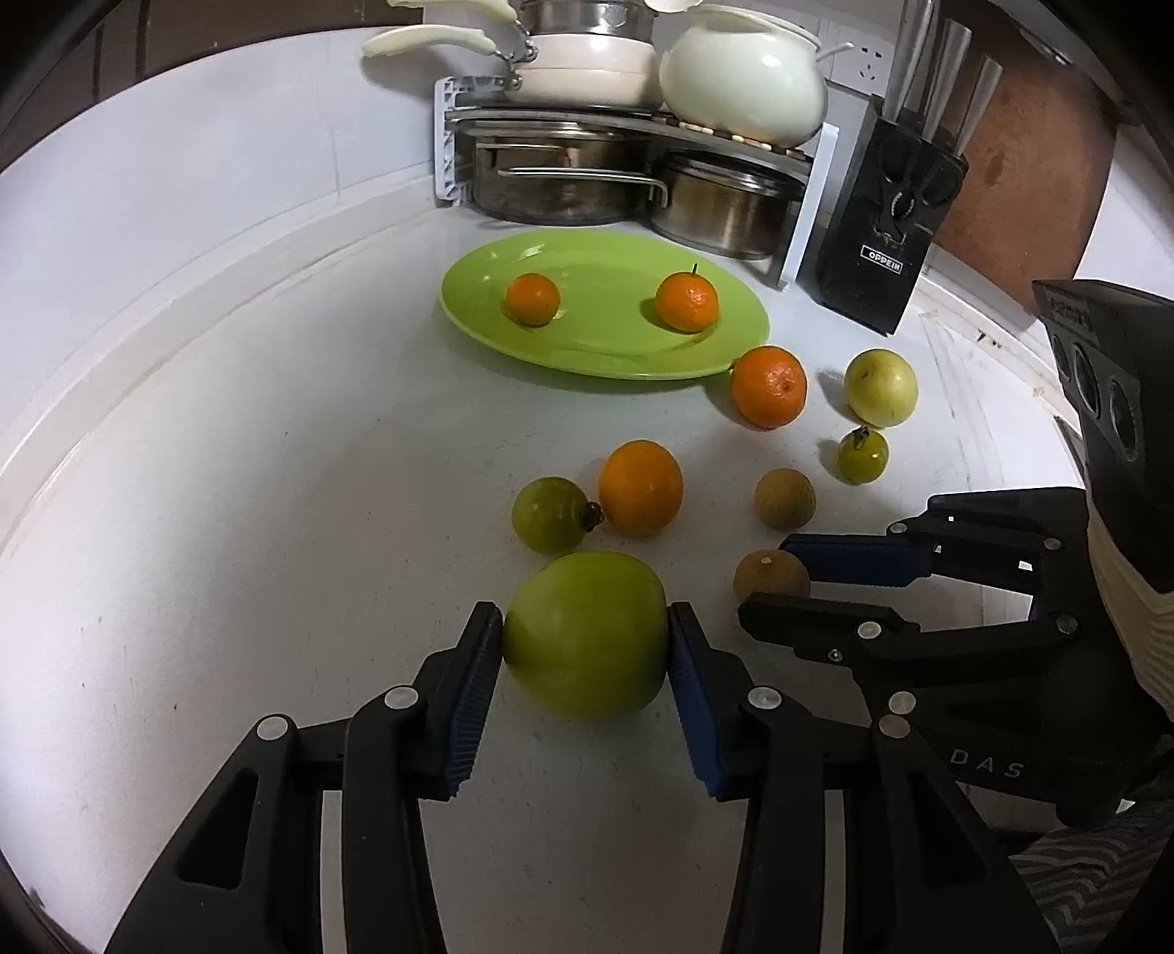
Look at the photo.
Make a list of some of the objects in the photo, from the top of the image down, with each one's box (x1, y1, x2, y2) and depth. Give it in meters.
- black knife block: [817, 97, 968, 335]; 0.234 m
- stainless steel pot: [458, 120, 666, 225]; 0.321 m
- stainless steel pot: [647, 153, 803, 258]; 0.354 m
- green oval plate: [441, 228, 769, 380]; 0.272 m
- orange fruit: [655, 266, 719, 333]; 0.253 m
- orange fruit: [504, 273, 561, 327]; 0.244 m
- orange fruit: [731, 346, 807, 429]; 0.206 m
- yellow-green round fruit: [845, 349, 919, 427]; 0.216 m
- small green tomato: [838, 426, 889, 484]; 0.194 m
- orange fruit: [598, 440, 683, 536]; 0.162 m
- yellow-green round fruit: [754, 468, 817, 532]; 0.173 m
- small green tomato: [511, 477, 603, 556]; 0.156 m

